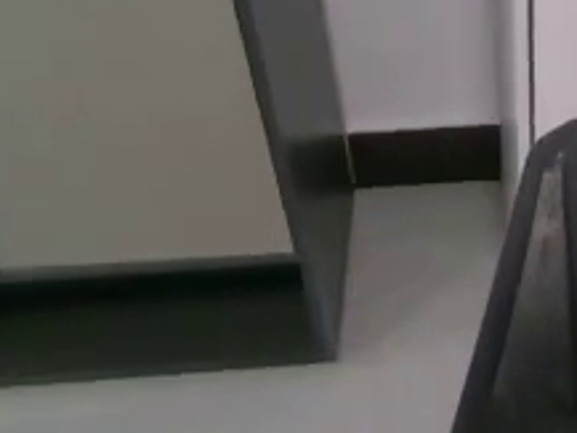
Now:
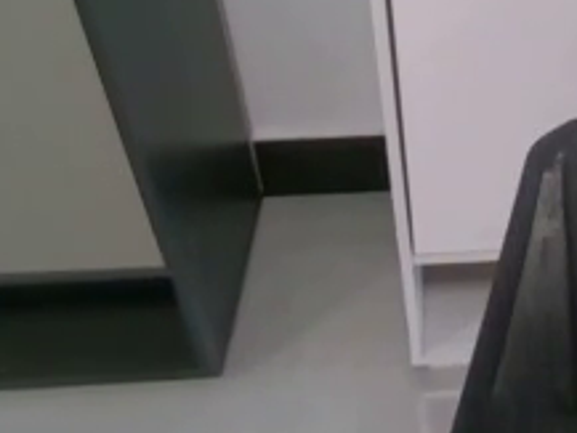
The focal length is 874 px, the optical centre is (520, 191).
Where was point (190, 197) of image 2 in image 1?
[310, 188]
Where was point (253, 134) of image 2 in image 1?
[348, 126]
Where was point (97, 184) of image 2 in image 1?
[236, 173]
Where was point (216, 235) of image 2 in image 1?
[327, 224]
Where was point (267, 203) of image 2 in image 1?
[360, 194]
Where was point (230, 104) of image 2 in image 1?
[329, 98]
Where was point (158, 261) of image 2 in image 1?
[287, 248]
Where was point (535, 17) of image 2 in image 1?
out of view
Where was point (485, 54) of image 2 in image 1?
out of view
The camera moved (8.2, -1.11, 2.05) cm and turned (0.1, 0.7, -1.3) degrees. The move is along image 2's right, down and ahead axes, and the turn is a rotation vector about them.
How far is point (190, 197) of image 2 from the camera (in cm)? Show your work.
Match in image 1: (310, 188)
Lens distortion: small
Without the rotation = (310, 188) rotated by (-0.1, -0.7, 1.3) degrees = (299, 185)
Disparity in x = 299 − 190 = 109 px
Pixels from centre = 299 − 520 = -221 px
Depth = (focal length × move right − pixels from centre × move ahead) / disparity = (874 × 8.2 − (-221) × 2.05) / 109 = (7166.8 − (-453.05)) / 109 = 7619.85 / 109 = 69.9 cm
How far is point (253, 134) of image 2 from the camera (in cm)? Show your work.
Match in image 1: (348, 126)
Lens distortion: small
Without the rotation = (348, 126) rotated by (-0.1, -0.7, 1.3) degrees = (338, 123)
Disparity in x = 338 − 253 = 85 px
Pixels from centre = 338 − 520 = -182 px
Depth = (focal length × move right − pixels from centre × move ahead) / disparity = (874 × 8.2 − (-182) × 2.05) / 85 = (7166.8 − (-373.1)) / 85 = 7539.9 / 85 = 88.7 cm
